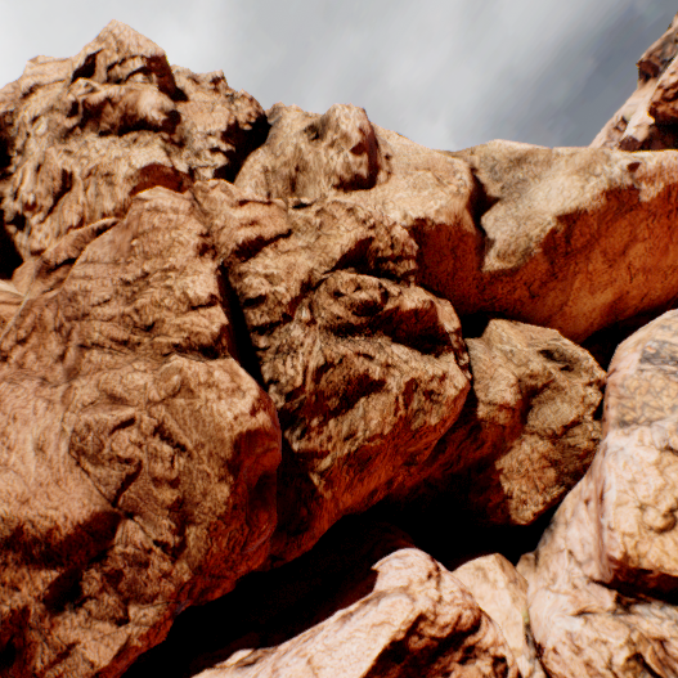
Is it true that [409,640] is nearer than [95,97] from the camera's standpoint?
Yes

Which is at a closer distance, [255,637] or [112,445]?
[112,445]

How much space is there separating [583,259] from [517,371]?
142 inches

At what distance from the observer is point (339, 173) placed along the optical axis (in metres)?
11.1

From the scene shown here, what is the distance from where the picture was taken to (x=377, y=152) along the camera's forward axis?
37.7 feet

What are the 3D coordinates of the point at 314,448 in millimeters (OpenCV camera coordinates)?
(-520, 2361, 8692)

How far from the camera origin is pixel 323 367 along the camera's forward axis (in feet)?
28.2

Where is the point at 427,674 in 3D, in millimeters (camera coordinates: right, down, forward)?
(1891, 7147, 8260)

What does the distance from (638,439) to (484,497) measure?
14.1 ft

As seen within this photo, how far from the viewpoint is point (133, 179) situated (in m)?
13.1

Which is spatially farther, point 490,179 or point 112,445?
point 490,179

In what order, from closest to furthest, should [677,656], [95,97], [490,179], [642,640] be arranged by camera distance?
1. [677,656]
2. [642,640]
3. [490,179]
4. [95,97]

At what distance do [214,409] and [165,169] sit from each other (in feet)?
32.2

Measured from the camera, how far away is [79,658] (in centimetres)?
743

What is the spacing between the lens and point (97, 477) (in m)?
7.37

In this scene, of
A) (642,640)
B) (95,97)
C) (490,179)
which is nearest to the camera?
(642,640)

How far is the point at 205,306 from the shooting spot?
7.84 m

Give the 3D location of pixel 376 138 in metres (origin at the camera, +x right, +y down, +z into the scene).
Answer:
(1.08, -5.72, 12.23)

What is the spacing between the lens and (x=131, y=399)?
7168 millimetres

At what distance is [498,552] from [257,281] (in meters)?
10.1

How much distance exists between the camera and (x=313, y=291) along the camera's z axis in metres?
9.05

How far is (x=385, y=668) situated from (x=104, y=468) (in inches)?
257

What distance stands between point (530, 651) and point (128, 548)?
954cm
